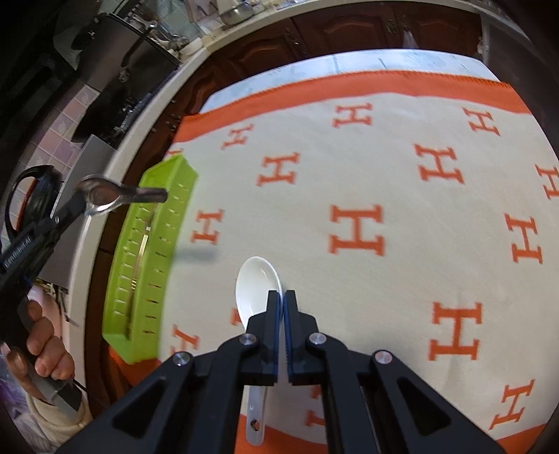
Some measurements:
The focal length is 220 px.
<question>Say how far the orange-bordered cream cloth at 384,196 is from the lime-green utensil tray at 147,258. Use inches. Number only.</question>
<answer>10.5</answer>
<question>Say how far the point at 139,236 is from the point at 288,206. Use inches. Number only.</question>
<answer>10.6</answer>
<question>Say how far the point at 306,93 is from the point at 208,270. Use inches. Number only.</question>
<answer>11.3</answer>
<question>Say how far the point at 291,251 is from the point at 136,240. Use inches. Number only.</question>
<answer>10.9</answer>
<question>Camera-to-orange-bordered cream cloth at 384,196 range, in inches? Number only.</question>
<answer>6.6</answer>
